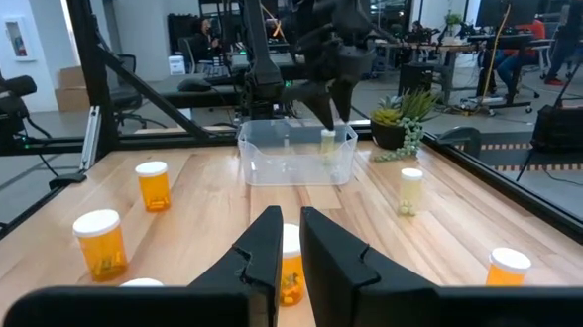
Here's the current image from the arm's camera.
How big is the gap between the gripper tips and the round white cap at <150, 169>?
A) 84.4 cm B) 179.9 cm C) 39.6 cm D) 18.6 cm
C
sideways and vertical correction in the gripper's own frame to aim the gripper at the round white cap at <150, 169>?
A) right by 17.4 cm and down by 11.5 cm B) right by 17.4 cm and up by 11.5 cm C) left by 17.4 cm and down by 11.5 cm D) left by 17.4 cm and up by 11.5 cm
C
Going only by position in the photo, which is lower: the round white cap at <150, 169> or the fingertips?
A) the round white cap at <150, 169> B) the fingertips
B
